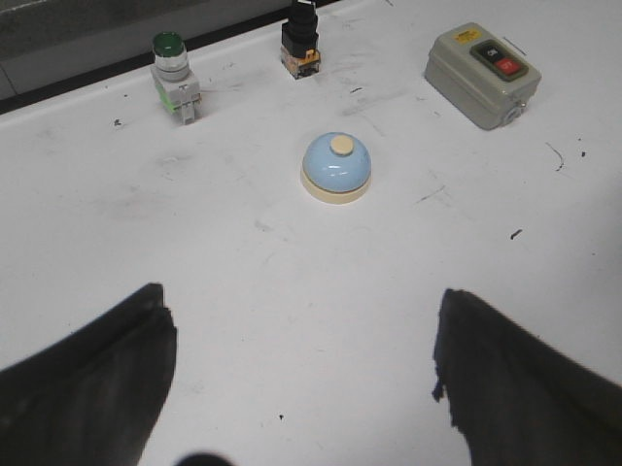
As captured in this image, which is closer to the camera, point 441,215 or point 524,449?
point 524,449

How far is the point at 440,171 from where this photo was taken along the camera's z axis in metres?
0.445

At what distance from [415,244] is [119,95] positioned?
31.3 cm

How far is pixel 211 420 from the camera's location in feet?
1.032

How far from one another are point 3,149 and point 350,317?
33.2 cm

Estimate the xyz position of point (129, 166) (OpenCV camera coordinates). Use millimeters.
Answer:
(-160, -39, 420)

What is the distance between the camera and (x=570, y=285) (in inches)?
15.33

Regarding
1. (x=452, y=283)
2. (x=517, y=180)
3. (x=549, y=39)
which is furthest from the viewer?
(x=549, y=39)

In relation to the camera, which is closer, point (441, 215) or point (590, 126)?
point (441, 215)

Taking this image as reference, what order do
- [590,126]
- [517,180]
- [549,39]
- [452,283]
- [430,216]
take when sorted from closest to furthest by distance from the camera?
1. [452,283]
2. [430,216]
3. [517,180]
4. [590,126]
5. [549,39]

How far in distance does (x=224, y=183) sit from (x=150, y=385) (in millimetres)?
330

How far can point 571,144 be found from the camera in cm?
47.7

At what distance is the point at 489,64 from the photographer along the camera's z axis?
1.473 feet

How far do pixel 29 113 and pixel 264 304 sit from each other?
28.8cm

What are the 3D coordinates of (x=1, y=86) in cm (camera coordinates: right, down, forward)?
(-27.8, -11.2, 43.0)

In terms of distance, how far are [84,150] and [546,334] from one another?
0.412 metres

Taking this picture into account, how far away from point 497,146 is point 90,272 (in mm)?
380

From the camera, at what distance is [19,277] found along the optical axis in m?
0.357

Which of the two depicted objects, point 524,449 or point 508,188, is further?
point 508,188

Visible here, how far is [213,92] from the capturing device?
0.477 meters

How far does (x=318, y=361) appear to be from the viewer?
0.340 meters

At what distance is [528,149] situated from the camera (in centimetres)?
46.8

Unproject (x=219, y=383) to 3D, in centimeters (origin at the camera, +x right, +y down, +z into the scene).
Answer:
(-6.3, 11.8, 32.7)
